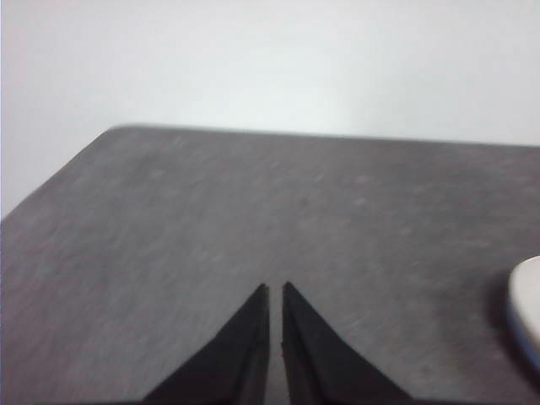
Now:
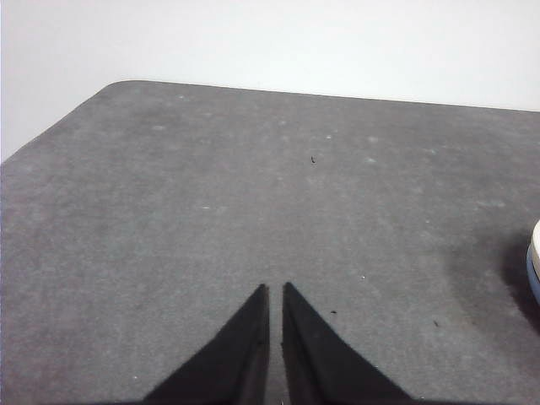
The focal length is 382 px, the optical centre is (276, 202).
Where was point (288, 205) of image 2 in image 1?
[282, 251]
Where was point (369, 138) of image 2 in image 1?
[358, 178]
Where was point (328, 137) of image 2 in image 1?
[319, 178]
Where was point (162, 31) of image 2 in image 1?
[158, 79]
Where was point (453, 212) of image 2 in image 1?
[440, 253]
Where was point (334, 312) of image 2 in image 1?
hidden
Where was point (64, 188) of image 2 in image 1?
[66, 240]
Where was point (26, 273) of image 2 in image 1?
[32, 331]
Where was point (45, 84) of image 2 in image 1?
[45, 130]
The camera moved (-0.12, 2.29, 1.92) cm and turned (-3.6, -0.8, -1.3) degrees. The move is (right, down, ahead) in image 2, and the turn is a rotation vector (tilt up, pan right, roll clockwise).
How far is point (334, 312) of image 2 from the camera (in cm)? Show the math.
Match in image 1: hidden, so can't triangulate
Depth ≈ 27.5 cm
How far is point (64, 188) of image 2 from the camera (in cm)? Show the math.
Match in image 1: (66, 240)
Lens distortion: small
Corrected for the turn = (66, 240) rotated by (3.6, 0.8, 1.3) degrees = (73, 211)
Shift in y = 211 - 188 = 23 px
Pixels from centre = 211 - 202 = 9 px
Depth = (focal length × move down - pixels from centre × move ahead) / shift = (382 × 2.29 - 9 × 1.92) / 23 = (874.78 - 17.28) / 23 = 857.5 / 23 = 37.3 cm
